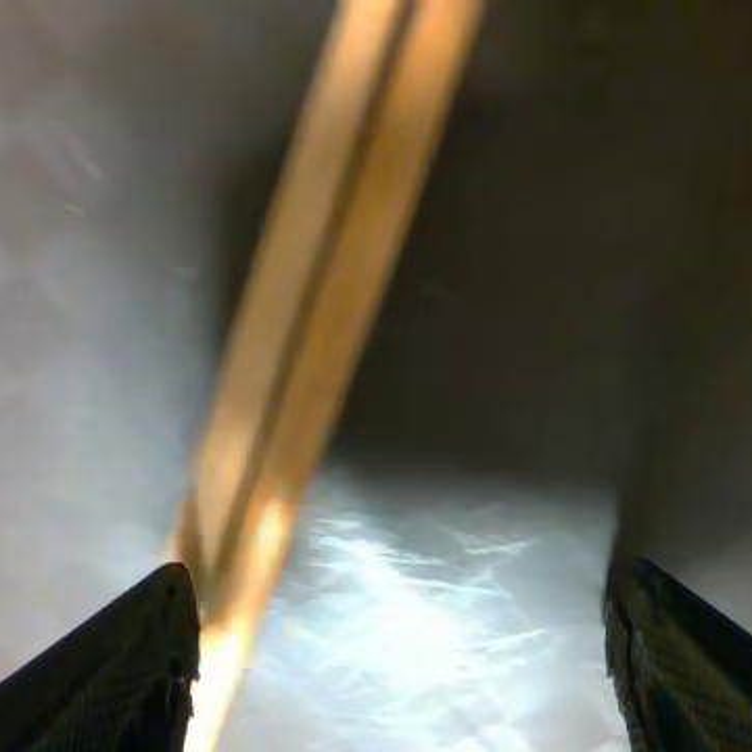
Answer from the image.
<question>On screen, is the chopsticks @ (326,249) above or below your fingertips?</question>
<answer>above</answer>
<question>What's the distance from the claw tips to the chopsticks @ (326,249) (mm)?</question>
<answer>52 millimetres</answer>
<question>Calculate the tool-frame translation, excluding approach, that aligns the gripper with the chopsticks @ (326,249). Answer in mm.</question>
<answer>left: 9 millimetres, then up: 49 millimetres</answer>
